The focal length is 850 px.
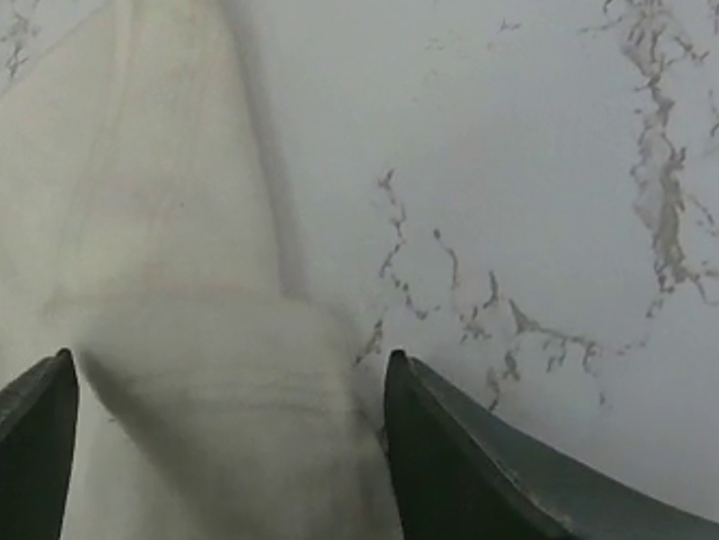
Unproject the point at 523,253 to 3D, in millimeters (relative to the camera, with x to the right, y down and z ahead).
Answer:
(30, -3, 161)

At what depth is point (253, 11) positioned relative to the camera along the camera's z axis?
7.67 inches

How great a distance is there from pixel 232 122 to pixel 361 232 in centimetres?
3.7

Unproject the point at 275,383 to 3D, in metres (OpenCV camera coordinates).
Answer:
(-0.016, 0.021, 0.154)

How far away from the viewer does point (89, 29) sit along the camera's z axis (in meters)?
0.203

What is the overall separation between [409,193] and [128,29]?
7.7cm

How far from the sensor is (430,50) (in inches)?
7.11

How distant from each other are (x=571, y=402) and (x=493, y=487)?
0.202ft

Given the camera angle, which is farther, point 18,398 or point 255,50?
point 255,50

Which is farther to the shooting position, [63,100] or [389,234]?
[63,100]

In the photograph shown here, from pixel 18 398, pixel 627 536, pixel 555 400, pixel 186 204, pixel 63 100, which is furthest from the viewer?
pixel 63 100

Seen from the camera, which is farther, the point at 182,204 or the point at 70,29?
the point at 70,29

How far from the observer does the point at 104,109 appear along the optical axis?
0.188 m

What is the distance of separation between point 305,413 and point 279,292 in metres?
0.025

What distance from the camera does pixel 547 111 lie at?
17.0 centimetres

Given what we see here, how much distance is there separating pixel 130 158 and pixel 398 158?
0.057 m

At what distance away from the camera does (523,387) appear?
0.499ft

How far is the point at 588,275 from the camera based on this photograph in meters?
0.157

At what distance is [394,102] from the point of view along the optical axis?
0.178 m

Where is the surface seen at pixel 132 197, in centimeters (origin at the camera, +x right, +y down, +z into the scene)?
(-4.8, -1.5, 17.3)

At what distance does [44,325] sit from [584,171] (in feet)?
0.367

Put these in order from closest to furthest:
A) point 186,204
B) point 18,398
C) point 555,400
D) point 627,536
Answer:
point 627,536 → point 18,398 → point 555,400 → point 186,204

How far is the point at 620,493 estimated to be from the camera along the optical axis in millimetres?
92
